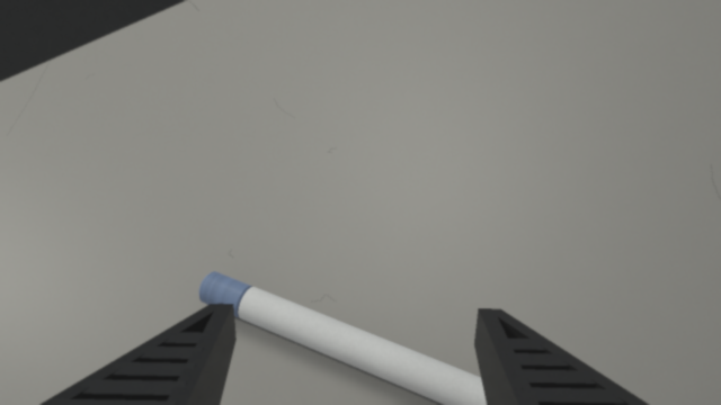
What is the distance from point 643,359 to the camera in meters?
0.16

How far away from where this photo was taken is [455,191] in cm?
19.3

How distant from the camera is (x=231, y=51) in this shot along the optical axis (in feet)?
0.77

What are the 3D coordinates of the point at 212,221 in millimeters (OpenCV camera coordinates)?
(-48, 6, 201)

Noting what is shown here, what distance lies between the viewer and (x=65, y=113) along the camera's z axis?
9.14 inches

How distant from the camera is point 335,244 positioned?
191mm

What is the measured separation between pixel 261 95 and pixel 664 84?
13.7cm

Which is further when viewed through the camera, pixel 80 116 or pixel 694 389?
pixel 80 116

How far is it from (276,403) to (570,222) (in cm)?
10.0

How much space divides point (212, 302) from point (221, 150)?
59mm

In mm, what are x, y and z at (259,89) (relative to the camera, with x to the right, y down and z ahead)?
(-37, -41, 224)

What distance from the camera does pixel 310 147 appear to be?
209mm

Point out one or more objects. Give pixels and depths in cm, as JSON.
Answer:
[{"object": "pen", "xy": [345, 342], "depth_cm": 16.5}]

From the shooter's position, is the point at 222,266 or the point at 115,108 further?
the point at 115,108

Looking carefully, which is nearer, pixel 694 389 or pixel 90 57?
pixel 694 389

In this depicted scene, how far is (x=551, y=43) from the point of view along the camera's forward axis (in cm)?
21.5

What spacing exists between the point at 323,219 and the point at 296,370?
0.05 meters

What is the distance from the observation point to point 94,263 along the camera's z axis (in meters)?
0.20
